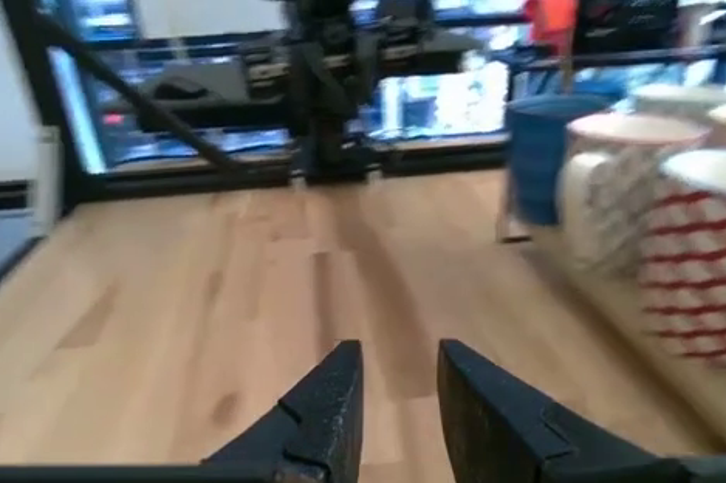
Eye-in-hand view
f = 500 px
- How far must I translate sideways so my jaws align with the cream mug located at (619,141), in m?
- For the cream mug located at (619,141): 0.161 m to the right.
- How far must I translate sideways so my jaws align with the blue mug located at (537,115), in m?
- For the blue mug located at (537,115): 0.137 m to the right.
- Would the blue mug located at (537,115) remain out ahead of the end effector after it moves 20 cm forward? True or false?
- true
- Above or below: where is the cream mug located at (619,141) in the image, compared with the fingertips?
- The cream mug located at (619,141) appears above the fingertips in the image.
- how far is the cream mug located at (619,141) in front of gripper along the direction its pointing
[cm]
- Close to 23.9 cm.
